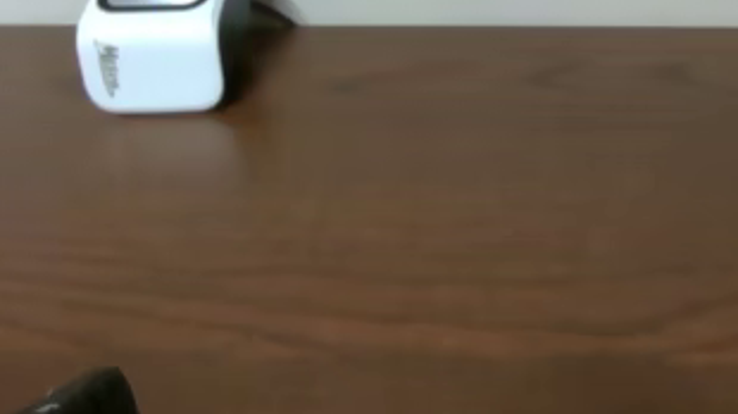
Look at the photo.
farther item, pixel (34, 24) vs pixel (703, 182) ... pixel (34, 24)
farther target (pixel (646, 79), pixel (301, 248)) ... pixel (646, 79)
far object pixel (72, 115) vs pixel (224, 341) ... pixel (72, 115)
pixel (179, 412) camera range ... 32.9 cm
